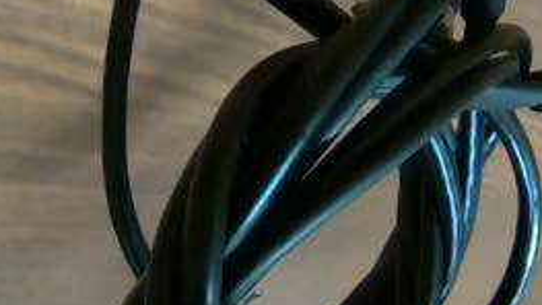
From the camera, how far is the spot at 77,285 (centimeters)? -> 27.7
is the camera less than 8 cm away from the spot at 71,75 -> No.
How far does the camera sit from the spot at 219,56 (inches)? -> 8.6
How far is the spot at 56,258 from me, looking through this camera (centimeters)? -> 25.3
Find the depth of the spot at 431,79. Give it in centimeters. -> 10.7
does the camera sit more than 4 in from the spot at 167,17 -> Yes.
